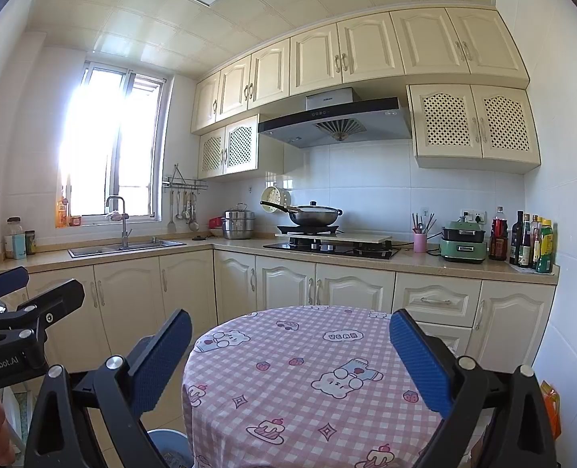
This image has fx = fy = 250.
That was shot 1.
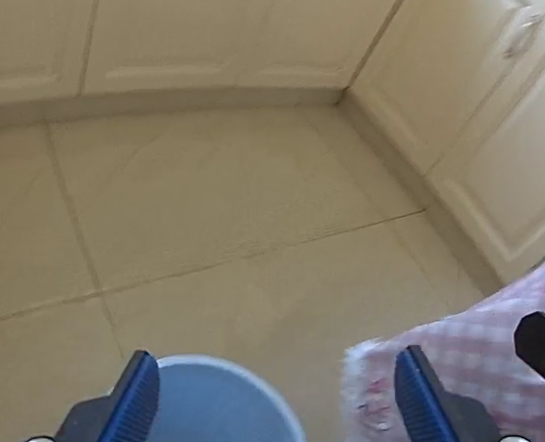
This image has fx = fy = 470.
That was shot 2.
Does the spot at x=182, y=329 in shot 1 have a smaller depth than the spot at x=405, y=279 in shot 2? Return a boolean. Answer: True
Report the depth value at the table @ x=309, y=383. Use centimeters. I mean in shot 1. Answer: Approx. 37.3 centimeters
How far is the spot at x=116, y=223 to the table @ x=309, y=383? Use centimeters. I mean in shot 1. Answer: Approx. 184.9 centimeters
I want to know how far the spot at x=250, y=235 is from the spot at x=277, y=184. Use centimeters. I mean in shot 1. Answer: Approx. 49.2 centimeters
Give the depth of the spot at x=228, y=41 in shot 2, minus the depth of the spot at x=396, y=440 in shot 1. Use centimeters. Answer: 88.3 centimeters
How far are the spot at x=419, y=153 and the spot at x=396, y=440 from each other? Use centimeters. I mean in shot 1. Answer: Approx. 130.4 centimeters
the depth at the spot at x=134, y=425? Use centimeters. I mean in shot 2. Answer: Approx. 9.6 centimeters
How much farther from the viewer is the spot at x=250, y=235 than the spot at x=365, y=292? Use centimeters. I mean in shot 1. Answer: Approx. 97.2 centimeters
